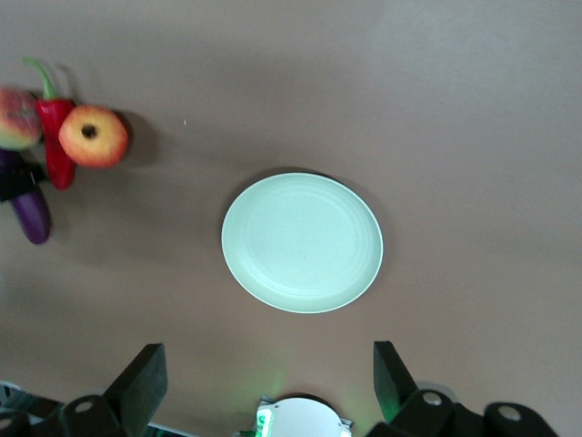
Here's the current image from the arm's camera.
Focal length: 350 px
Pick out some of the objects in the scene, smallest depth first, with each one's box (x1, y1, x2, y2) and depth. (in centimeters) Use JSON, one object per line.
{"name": "red apple", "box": [59, 105, 128, 168], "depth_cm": 41.4}
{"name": "red chili pepper", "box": [23, 57, 76, 189], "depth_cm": 43.9}
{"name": "red apple", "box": [0, 86, 42, 151], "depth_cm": 44.3}
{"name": "light green plate", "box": [222, 173, 383, 313], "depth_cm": 50.7}
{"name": "purple eggplant", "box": [0, 149, 51, 245], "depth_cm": 51.9}

